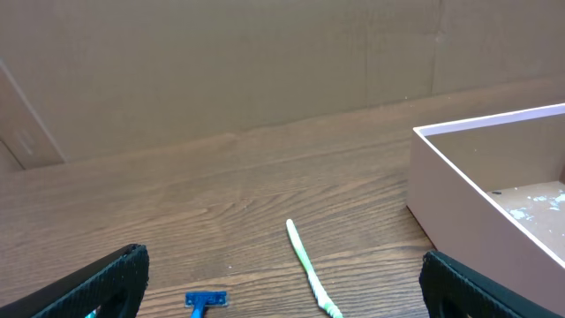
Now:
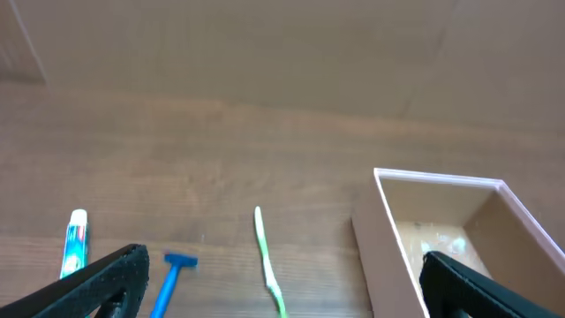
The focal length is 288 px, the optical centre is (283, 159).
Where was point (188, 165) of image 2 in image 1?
[205, 197]
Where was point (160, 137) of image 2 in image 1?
[173, 179]
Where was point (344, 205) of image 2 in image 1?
[393, 193]
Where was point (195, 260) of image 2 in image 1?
[223, 294]
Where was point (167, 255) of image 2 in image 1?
[189, 296]
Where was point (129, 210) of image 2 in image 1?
hidden
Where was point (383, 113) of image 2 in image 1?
[406, 96]
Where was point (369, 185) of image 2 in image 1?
[414, 150]
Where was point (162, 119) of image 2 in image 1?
[174, 162]
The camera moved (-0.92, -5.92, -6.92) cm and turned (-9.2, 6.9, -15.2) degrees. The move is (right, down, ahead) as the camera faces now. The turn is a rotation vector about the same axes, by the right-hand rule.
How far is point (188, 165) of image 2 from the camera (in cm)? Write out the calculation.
In image 1: (205, 197)
Lens distortion: small
With the camera's turn undone = (205, 197) rotated by (9.2, -6.9, 15.2) degrees = (165, 124)
Shift in y = 124 − 165 = -41 px
Pixels from centre = 124 − 159 = -35 px
Depth = (focal length × move down − pixels from centre × move ahead) ÷ shift = (288 × (-5.92) − (-35) × (-6.92)) ÷ (-41) = (-1704.96 − 242.2) ÷ (-41) = -1947.16 ÷ (-41) = 47.5 cm
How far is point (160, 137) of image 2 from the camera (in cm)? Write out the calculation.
In image 1: (173, 179)
Lens distortion: small
With the camera's turn undone = (173, 179) rotated by (9.2, -6.9, 15.2) degrees = (135, 97)
Shift in y = 97 − 137 = -40 px
Pixels from centre = 97 − 159 = -62 px
Depth = (focal length × move down − pixels from centre × move ahead) ÷ shift = (288 × (-5.92) − (-62) × (-6.92)) ÷ (-40) = (-1704.96 − 429.04) ÷ (-40) = -2134 ÷ (-40) = 53.4 cm
